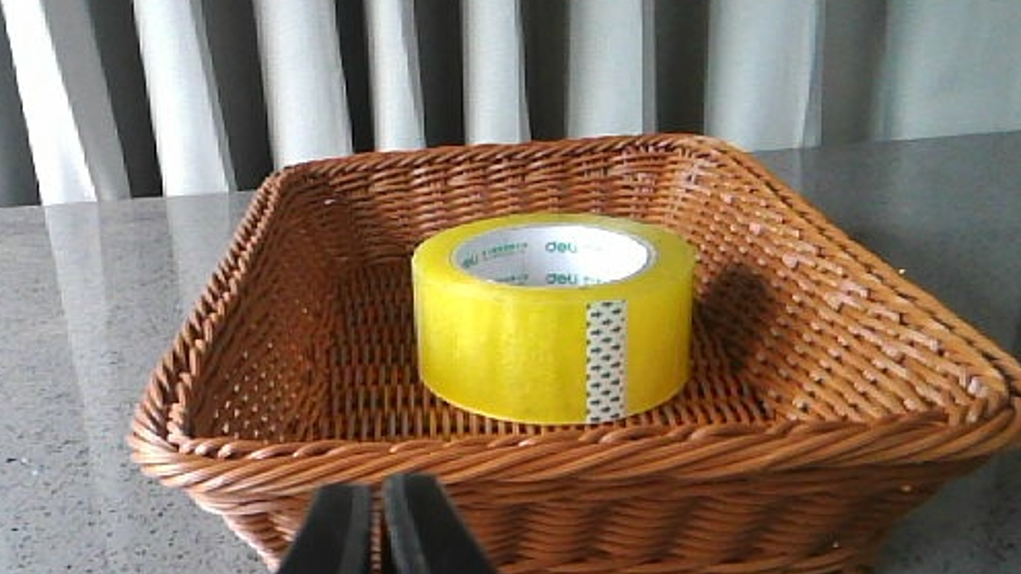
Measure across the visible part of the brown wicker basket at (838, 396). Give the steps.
Physical size ~ 24.4 cm
Edge pixels: (151, 381), (1014, 361)
Size in pixels = sqrt((1014 - 151)**2 + (381 - 361)**2) = 863 px
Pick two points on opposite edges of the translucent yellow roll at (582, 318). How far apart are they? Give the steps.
Physical size ~ 10.3 cm
Edge pixels: (416, 318), (690, 318)
Size in pixels = 690 - 416 = 274 px
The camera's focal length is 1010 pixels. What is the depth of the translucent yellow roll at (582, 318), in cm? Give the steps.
Distance from the camera = focal length * physical size / size in pixels = 1010 * 10.3 / 274 = 38.0 cm
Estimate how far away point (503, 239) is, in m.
0.43
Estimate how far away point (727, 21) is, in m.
0.74
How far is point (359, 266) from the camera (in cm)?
55.2
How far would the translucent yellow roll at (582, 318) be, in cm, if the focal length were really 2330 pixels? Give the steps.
Distance from the camera = focal length * physical size / size in pixels = 2330 * 10.3 / 274 = 87.6 cm
